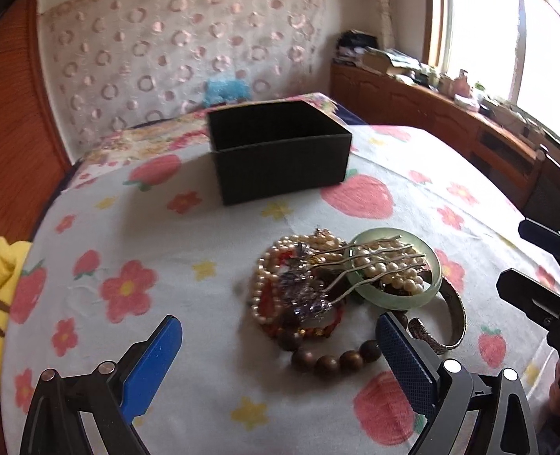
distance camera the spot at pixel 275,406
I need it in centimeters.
10.4 centimeters
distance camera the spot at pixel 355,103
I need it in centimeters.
175.8 centimeters
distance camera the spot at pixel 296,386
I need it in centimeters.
11.2 centimeters
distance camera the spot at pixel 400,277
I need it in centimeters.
13.2 centimeters
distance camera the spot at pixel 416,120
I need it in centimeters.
124.1 centimeters
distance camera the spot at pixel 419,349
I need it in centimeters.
6.9 centimeters
